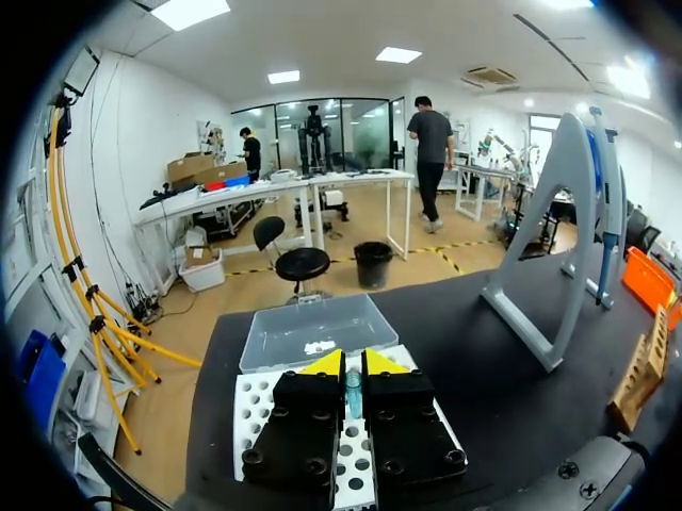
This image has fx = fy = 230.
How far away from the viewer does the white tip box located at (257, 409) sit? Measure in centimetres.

11.3

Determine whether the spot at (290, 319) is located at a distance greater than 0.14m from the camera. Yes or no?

yes

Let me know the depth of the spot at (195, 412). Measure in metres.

0.154

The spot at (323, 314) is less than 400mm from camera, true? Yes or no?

yes

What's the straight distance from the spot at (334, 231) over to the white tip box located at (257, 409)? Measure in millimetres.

2569

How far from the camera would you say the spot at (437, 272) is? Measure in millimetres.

1781

